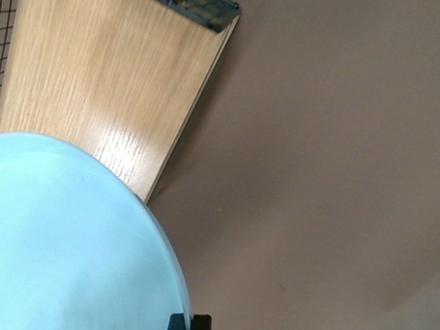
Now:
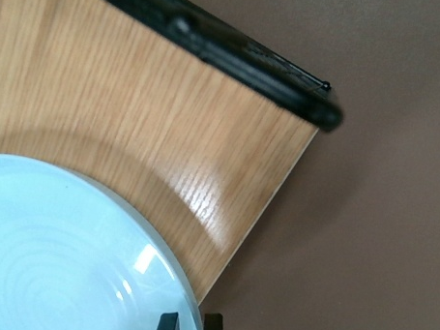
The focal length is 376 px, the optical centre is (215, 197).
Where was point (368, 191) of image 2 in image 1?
[271, 78]
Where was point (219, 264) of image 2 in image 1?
[181, 117]
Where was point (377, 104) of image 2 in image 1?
[271, 16]
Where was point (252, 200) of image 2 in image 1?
[195, 78]
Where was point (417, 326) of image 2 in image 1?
[309, 167]
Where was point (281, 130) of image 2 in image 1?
[207, 37]
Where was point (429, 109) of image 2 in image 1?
[304, 18]
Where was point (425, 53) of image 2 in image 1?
out of view
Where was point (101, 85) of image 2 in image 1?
[103, 18]
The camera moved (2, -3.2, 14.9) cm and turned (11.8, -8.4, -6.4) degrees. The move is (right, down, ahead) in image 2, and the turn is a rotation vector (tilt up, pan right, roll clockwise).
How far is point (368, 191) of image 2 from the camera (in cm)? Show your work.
Same point in image 1: (271, 78)
Lens distortion: small
Without the rotation = (271, 78) rotated by (-11.8, 8.4, 6.4) degrees = (334, 166)
Disparity in x = 334 - 368 = -34 px
Pixels from centre = 334 - 215 = 119 px
Depth = (focal length · move right - pixels from centre · move ahead) / disparity = (376 · 2 - 119 · 14.9) / (-34) = (752 - 1773.1) / (-34) = -1021.1 / (-34) = 30.0 cm
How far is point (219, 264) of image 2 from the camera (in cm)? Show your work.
Same point in image 1: (181, 117)
Lens distortion: small
Without the rotation = (181, 117) rotated by (-11.8, 8.4, 6.4) degrees = (241, 195)
Disparity in y = 195 - 264 = -69 px
Pixels from centre = 195 - 197 = -2 px
Depth = (focal length · move down - pixels from centre · move ahead) / disparity = (376 · (-3.2) - (-2) · 14.9) / (-69) = (-1203.2 - (-29.8)) / (-69) = -1173.4 / (-69) = 17.0 cm
